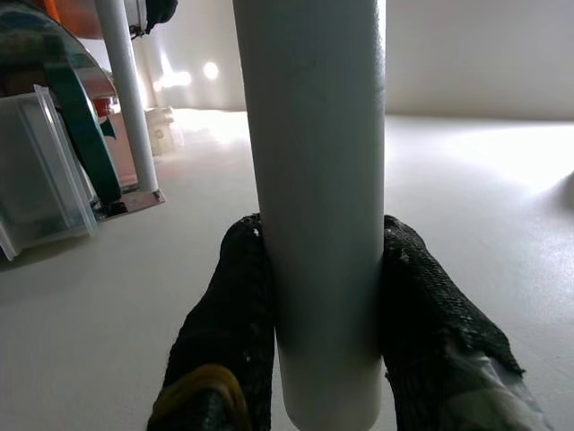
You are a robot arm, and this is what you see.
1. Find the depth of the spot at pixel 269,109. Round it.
Roughly 7 centimetres.
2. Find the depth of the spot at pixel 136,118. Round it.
Roughly 56 centimetres.
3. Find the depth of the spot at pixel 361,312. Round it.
Roughly 8 centimetres.
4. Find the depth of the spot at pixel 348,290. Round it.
Roughly 7 centimetres.
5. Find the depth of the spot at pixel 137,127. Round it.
Roughly 56 centimetres.
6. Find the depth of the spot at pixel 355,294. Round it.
Roughly 7 centimetres.
